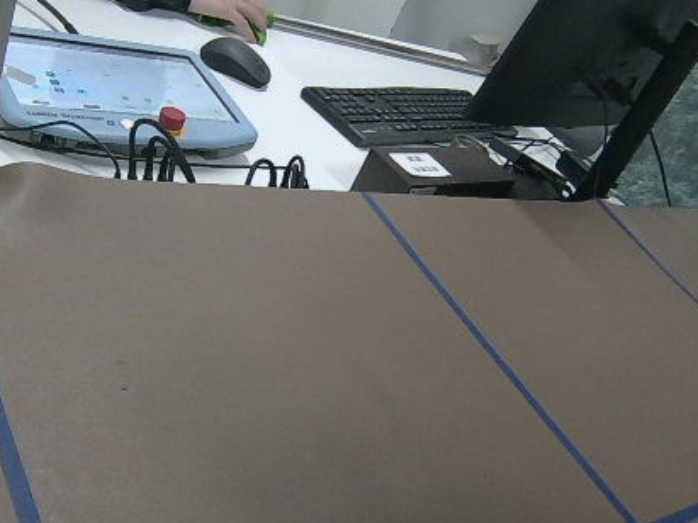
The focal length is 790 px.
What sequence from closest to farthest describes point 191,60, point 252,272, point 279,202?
point 252,272
point 279,202
point 191,60

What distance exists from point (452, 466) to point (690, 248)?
67.5 cm

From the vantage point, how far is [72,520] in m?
0.381

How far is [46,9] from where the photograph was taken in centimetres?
105.4

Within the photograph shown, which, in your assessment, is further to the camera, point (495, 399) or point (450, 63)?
point (450, 63)

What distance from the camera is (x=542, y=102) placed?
106.3 cm

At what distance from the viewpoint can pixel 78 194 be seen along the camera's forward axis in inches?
23.13

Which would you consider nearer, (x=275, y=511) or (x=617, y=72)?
(x=275, y=511)

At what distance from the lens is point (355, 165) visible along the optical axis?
1075 millimetres

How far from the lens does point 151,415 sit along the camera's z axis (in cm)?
45.5

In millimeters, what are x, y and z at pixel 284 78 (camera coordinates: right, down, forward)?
(-99, -281, 1213)

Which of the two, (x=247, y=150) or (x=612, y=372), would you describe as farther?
(x=247, y=150)

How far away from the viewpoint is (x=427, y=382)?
0.591 metres

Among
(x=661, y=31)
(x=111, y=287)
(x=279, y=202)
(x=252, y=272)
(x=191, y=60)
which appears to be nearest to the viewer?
(x=111, y=287)

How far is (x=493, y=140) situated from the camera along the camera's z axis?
50.49 inches

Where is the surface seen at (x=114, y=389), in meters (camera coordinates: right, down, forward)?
(-0.138, 0.075, 0.457)

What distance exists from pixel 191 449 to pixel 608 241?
669 millimetres

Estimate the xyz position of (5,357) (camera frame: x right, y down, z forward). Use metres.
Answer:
(-0.195, 0.055, 0.440)

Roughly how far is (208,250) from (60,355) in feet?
0.555

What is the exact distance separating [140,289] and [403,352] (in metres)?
0.206

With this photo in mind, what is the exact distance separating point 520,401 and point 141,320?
0.302 m

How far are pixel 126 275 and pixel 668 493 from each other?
43.9 centimetres

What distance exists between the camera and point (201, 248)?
0.601 metres
